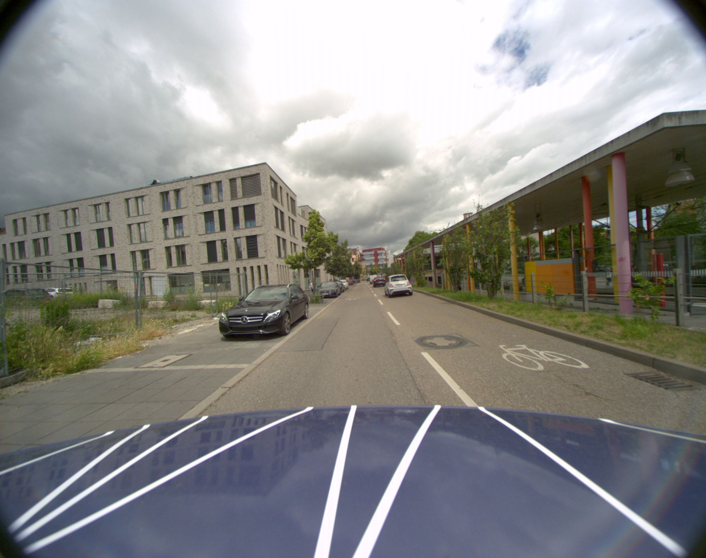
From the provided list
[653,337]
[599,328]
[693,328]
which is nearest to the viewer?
[653,337]

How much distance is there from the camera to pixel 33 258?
35184 millimetres

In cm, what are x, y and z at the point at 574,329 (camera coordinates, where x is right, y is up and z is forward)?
(506, -110, 570)

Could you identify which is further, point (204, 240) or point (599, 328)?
point (204, 240)

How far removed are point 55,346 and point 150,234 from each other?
32.8 meters

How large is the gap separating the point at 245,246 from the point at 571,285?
27.5 m

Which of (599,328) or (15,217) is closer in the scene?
(599,328)

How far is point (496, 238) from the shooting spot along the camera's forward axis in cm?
952

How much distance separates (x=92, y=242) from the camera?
32.5 metres

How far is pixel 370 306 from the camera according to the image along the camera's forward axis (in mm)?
13970

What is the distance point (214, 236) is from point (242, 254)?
388 cm

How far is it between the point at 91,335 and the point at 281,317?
5662 millimetres

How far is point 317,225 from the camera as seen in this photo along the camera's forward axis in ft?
52.0

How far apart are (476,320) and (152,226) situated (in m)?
36.9

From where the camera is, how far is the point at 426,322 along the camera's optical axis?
8539 mm

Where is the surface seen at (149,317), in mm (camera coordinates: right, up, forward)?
(-9773, -1708, 11853)

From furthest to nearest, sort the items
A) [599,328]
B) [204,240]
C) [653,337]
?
[204,240] → [599,328] → [653,337]

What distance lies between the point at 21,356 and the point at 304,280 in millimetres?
33803

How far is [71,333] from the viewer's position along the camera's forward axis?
6921 millimetres

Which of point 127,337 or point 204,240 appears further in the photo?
point 204,240

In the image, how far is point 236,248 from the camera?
27918 mm

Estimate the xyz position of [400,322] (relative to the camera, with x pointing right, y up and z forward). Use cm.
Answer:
(163, -145, 879)

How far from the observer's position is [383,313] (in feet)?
36.8
